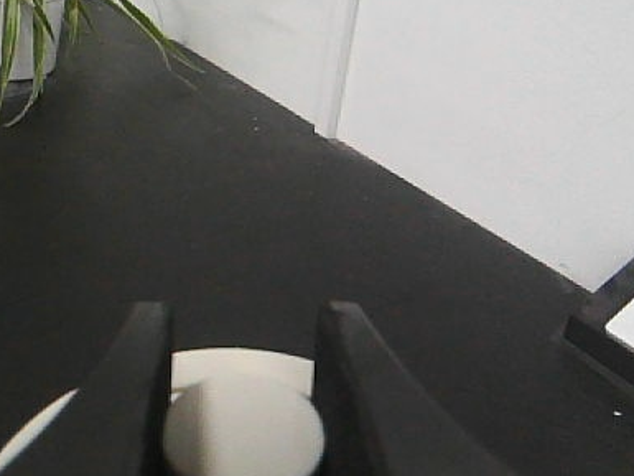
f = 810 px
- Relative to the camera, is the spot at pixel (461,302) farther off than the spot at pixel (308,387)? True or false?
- true
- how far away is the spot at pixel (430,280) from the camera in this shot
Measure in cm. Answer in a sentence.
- I'd estimate 76.6 centimetres.
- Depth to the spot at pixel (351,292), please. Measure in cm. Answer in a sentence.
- Its depth is about 72.6 centimetres.
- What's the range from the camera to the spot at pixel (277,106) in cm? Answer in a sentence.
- The depth is 111.7 centimetres.
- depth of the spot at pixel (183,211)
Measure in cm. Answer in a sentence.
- That's 80.3 centimetres.
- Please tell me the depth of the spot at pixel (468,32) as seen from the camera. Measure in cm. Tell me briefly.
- Roughly 83.6 centimetres from the viewpoint.
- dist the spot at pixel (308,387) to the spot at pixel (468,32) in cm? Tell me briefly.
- roughly 73.0 centimetres
